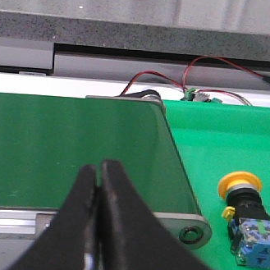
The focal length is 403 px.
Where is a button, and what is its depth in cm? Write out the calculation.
Location: (249, 216)
Endpoints: (241, 170), (265, 269)
Size in pixels = sqrt((265 - 241)^2 + (269 - 170)^2) = 102 px
Actual size: about 8.1 cm
Depth = focal length * actual size / size in pixels = 403 * 8.1 / 102 = 32.0 cm
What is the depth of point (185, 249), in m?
0.071
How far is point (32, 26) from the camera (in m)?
0.544
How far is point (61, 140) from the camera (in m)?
0.327
